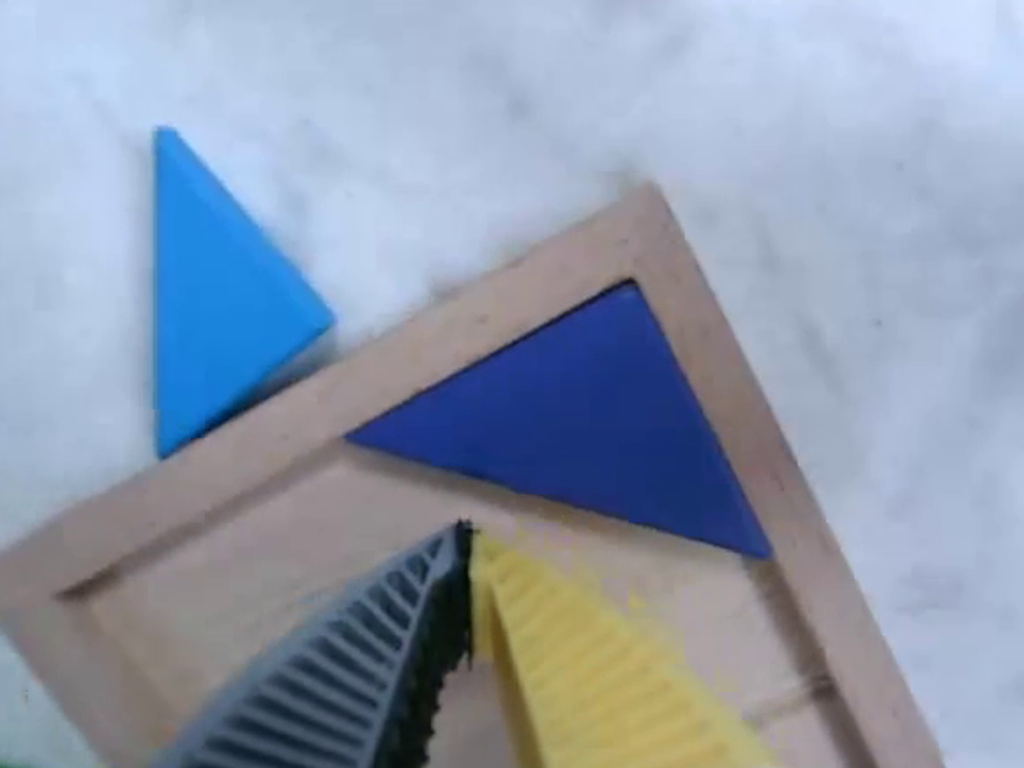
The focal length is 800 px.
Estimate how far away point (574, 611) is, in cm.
10.4
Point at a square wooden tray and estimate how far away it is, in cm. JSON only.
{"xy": [728, 355], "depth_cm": 11.6}
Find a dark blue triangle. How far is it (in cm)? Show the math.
Location: (571, 421)
Opposite edges: (557, 501), (617, 285)
Size in the image = √((617 − 557)² + (501 − 285)²) = 224 px
Actual size ≈ 3.3 cm
Distance = focal length × actual size / size in the image = 800 × 3.3 / 224 = 11.8 cm
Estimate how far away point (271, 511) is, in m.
0.123
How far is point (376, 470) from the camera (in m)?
0.122
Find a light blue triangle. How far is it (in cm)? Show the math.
Location: (216, 295)
Opposite edges: (153, 292), (312, 291)
Size in the image = √((312 − 153)² + (292 − 291)²) = 159 px
Actual size ≈ 2.2 cm
Distance = focal length × actual size / size in the image = 800 × 2.2 / 159 = 11.1 cm
